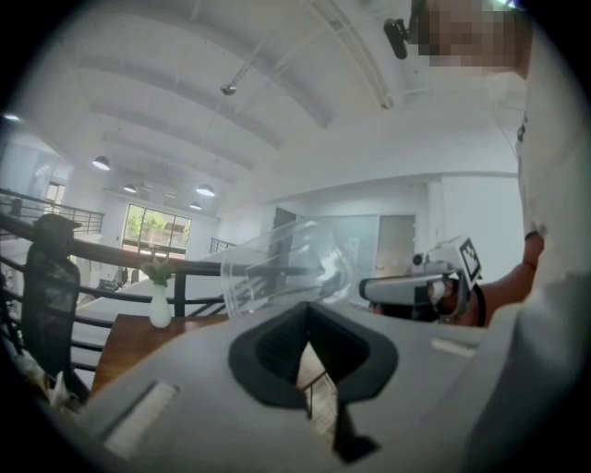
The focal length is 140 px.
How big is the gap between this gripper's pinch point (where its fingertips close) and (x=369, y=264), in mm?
3863

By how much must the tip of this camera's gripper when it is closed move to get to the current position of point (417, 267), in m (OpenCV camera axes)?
(0.183, 0.001, 0.081)

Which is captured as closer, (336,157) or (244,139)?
(336,157)

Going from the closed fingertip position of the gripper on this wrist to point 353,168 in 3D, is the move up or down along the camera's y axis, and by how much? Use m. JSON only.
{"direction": "up", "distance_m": 1.030}

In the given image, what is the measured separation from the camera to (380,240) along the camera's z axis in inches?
133.87

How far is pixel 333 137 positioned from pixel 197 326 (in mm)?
3056

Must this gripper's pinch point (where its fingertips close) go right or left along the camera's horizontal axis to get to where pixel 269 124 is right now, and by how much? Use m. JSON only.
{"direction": "left", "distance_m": 0.800}

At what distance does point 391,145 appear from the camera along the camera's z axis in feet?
4.990

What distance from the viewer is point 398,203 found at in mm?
3187

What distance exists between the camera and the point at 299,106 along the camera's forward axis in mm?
2174

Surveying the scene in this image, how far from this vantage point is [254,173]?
4.256 metres

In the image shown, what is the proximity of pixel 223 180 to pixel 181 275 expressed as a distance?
5.541m

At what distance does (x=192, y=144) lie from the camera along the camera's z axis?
9.994 ft

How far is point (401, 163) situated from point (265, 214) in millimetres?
3502

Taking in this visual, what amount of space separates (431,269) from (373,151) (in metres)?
2.134

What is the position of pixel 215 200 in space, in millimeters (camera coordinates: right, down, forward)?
(-4319, -1729, 6136)

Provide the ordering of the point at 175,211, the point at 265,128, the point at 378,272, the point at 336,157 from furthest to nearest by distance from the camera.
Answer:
the point at 175,211 > the point at 378,272 > the point at 265,128 > the point at 336,157

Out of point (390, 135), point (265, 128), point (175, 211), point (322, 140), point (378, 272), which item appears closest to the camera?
point (390, 135)

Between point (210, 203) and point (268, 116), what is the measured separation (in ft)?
17.273

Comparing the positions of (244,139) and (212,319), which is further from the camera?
(244,139)

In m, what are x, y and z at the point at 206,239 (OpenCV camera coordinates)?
(-5.066, 0.253, 6.464)

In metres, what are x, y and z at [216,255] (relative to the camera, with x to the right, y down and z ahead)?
(-1.438, 0.342, 2.093)

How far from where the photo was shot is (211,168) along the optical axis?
4.449 m

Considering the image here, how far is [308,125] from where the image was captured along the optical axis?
263.6 cm

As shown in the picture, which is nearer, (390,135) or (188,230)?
(390,135)

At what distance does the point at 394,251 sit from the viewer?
3.154 metres

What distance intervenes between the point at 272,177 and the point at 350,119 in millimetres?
2195
